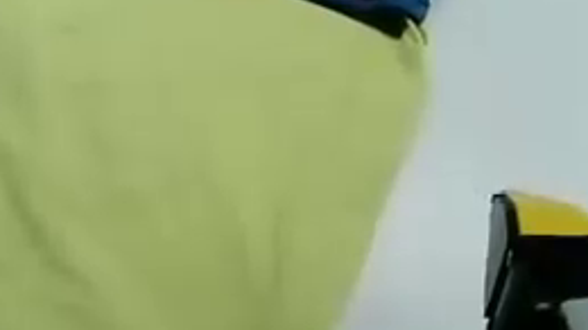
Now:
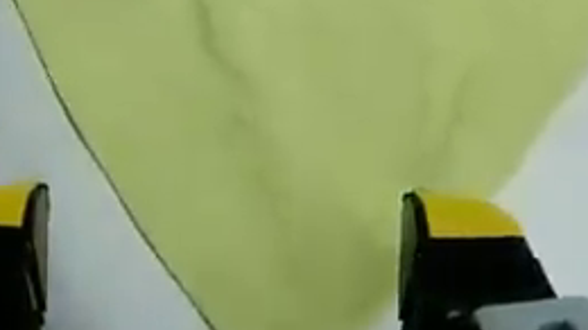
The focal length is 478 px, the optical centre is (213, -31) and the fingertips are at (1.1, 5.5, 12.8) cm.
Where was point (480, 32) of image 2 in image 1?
[282, 172]
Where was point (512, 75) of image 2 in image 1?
[324, 202]
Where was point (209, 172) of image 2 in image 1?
out of view
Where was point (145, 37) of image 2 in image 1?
out of view
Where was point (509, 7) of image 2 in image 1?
[308, 136]
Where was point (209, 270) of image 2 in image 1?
out of view
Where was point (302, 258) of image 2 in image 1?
out of view
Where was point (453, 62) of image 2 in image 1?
[263, 205]
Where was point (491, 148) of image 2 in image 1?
[322, 276]
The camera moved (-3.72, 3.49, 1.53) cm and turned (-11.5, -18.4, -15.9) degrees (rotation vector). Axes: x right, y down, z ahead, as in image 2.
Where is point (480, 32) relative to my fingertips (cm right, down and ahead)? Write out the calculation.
Match in image 1: (282, 172)
Lens distortion: too large to triangulate
Depth by eye: about 16.7 cm
Right of the camera: about 10.6 cm
Down from the camera: about 2.5 cm
Offset = (right, down, depth) - fingertips = (10.6, 2.5, 16.7) - (1.1, 5.5, 12.8) = (9.5, -3.0, 3.9) cm
Is that point where the fingertips would close? no
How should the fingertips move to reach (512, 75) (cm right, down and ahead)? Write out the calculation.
Match in image 1: (324, 202)
Lens distortion: too large to triangulate
Depth by eye: about 15.4 cm
Right of the camera: about 11.4 cm
Down from the camera: about 4.1 cm
Offset = (right, down, depth) - fingertips = (11.4, 4.1, 15.4) - (1.1, 5.5, 12.8) = (10.3, -1.4, 2.6) cm
Is that point where the fingertips would close? no
